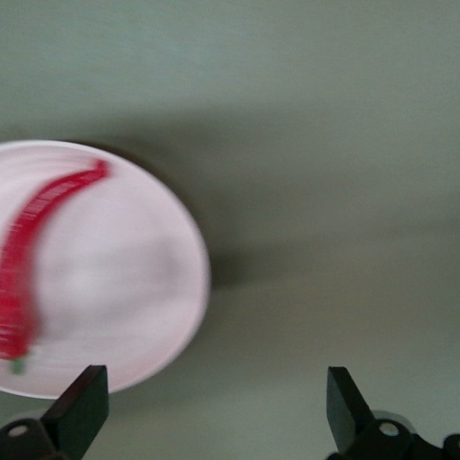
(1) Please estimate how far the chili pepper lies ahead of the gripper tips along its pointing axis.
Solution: ~8.6 cm
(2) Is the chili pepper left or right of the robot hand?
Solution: left
